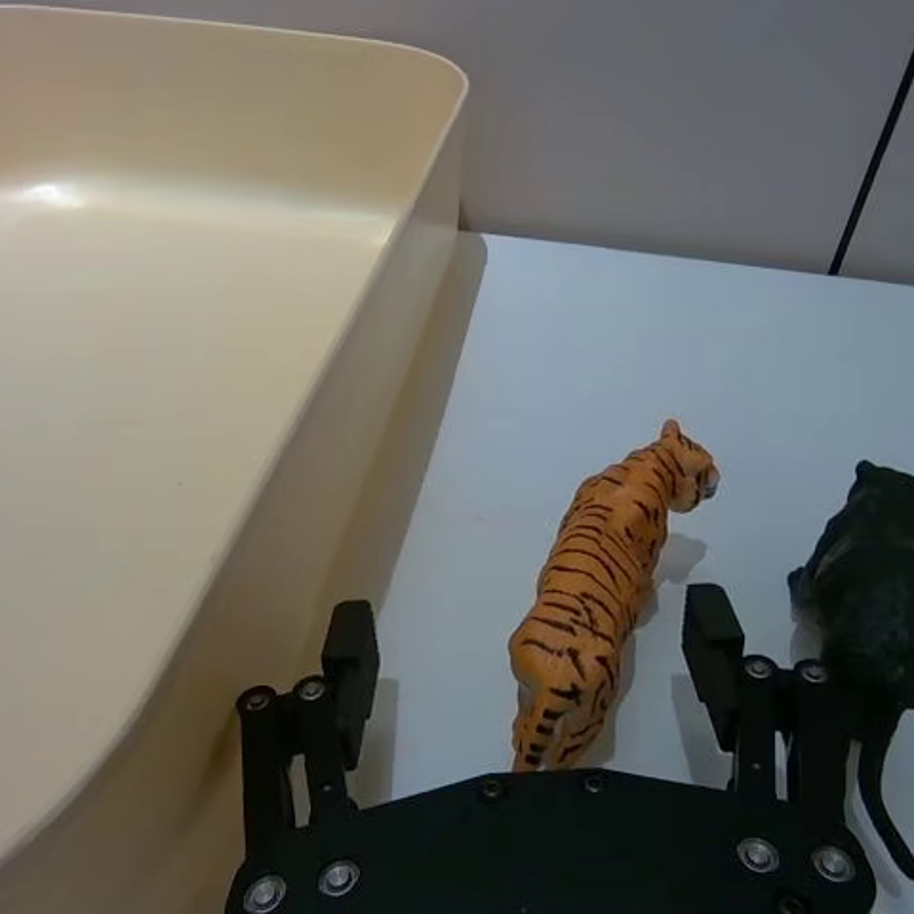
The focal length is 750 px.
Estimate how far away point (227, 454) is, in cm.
26.4
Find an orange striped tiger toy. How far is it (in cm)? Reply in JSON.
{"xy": [602, 581], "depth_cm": 17.0}
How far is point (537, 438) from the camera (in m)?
0.270
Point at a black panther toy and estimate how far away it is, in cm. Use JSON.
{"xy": [874, 585], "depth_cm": 16.5}
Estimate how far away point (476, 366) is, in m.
0.297
